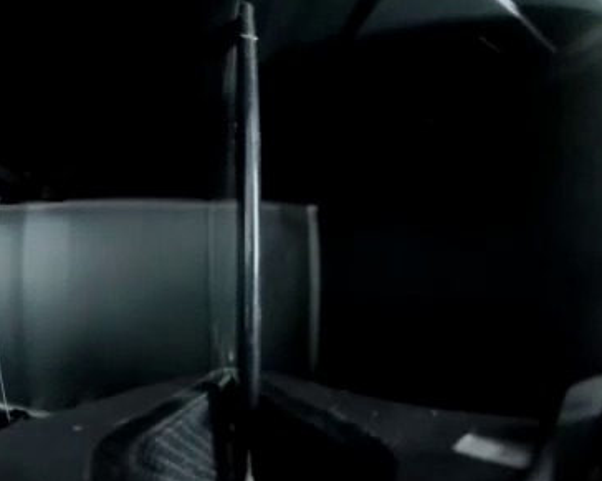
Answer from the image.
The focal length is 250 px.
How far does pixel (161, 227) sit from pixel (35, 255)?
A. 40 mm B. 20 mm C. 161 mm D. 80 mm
C.
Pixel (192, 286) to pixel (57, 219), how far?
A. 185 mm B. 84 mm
A.
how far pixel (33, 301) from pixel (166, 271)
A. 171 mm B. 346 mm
A.
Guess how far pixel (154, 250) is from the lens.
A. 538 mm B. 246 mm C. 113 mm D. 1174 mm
B.
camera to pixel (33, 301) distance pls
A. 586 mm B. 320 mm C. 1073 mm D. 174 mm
D.
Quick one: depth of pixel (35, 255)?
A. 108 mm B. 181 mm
B.
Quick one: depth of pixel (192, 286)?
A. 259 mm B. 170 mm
A.
